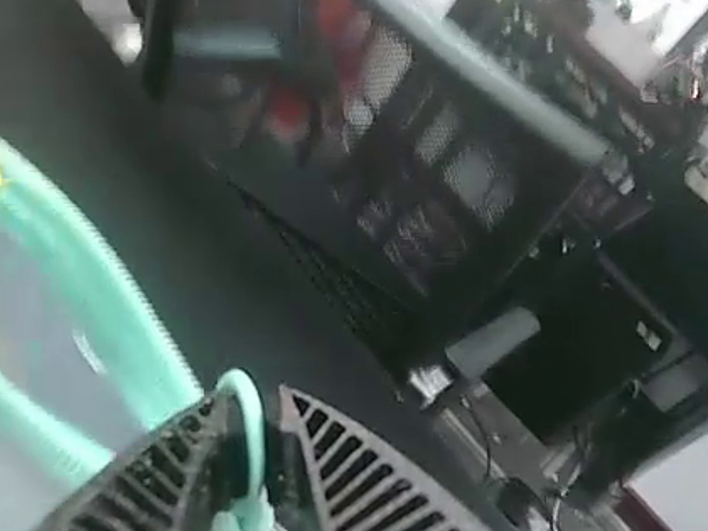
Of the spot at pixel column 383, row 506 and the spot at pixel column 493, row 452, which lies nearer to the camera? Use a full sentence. In the comparison between the spot at pixel column 383, row 506 and the spot at pixel column 493, row 452, the closer to the camera is the spot at pixel column 383, row 506.
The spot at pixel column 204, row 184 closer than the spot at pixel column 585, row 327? yes
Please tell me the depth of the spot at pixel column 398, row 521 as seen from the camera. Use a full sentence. The image puts the spot at pixel column 398, row 521 at a depth of 0.096 m.
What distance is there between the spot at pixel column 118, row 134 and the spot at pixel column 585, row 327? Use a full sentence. The straight-line distance between the spot at pixel column 118, row 134 and the spot at pixel column 585, row 327 is 1.188 m.
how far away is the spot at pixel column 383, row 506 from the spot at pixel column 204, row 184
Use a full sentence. From the spot at pixel column 204, row 184 to the spot at pixel column 383, row 506 it is 0.486 m.
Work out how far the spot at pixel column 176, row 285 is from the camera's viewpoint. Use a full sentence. Seen from the camera, the spot at pixel column 176, row 285 lies at a depth of 0.475 m.
